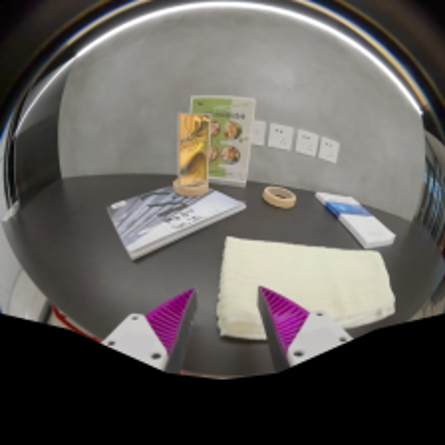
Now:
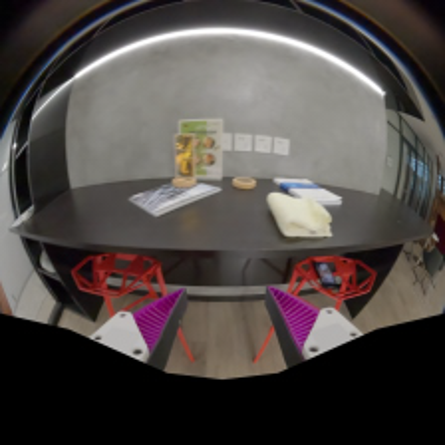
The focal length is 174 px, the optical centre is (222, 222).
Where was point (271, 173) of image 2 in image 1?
[312, 184]
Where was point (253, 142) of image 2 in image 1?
[294, 138]
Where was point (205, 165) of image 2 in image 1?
[224, 163]
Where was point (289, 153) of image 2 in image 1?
[336, 161]
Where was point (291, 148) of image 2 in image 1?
[339, 154]
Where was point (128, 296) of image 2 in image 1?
hidden
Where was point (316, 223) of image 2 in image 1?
[385, 297]
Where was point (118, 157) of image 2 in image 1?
[111, 144]
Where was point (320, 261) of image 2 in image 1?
hidden
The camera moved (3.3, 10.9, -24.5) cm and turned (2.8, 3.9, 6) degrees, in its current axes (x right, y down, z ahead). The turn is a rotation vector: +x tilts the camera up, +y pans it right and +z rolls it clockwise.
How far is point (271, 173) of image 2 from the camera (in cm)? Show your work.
Match in image 1: (312, 184)
Lens distortion: too large to triangulate
Depth ≈ 89.1 cm
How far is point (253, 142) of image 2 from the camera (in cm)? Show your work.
Match in image 1: (294, 138)
Lens distortion: too large to triangulate
Depth ≈ 81.0 cm
